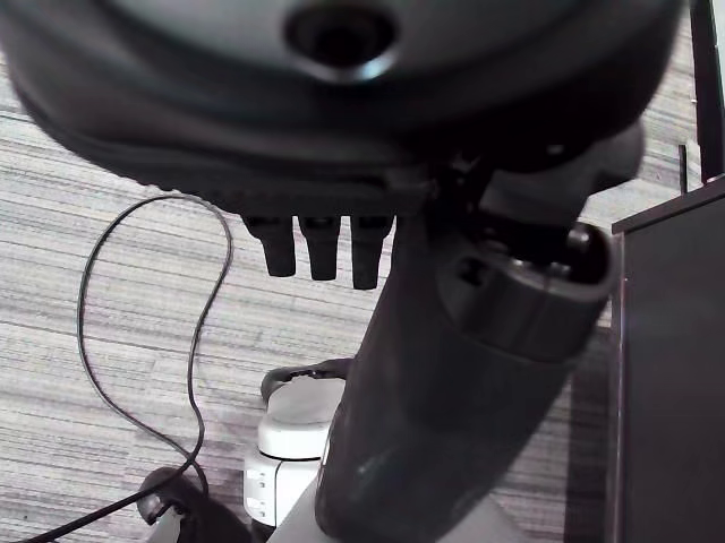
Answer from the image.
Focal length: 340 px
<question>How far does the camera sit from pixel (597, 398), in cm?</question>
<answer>~61.6 cm</answer>
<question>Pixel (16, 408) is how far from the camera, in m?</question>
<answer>~0.429 m</answer>
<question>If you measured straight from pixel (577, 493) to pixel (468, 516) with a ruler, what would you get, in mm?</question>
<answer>~642 mm</answer>
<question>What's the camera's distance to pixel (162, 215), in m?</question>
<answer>~0.514 m</answer>
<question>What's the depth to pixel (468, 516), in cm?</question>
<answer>~9.6 cm</answer>
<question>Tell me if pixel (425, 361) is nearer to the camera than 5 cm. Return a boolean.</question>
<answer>False</answer>
